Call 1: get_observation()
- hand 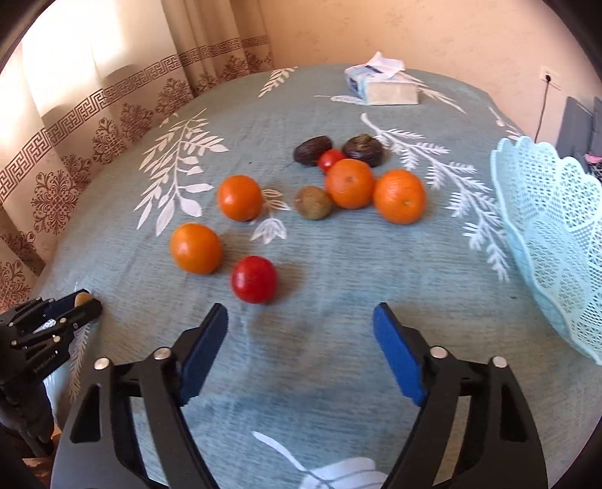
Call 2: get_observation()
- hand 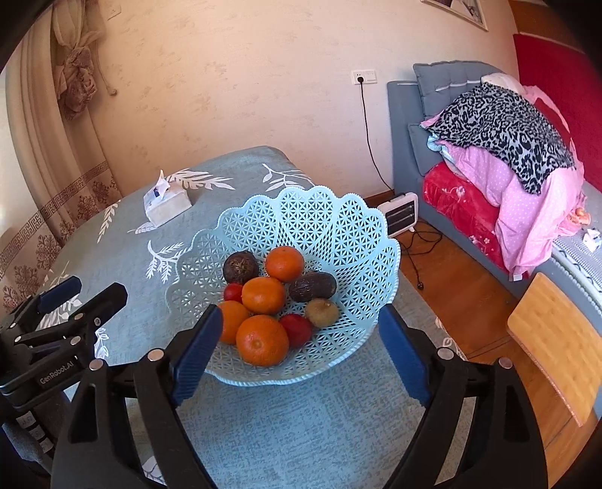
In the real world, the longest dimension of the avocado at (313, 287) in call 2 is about 1.7 inches.
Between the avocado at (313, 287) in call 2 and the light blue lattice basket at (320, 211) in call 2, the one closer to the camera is the avocado.
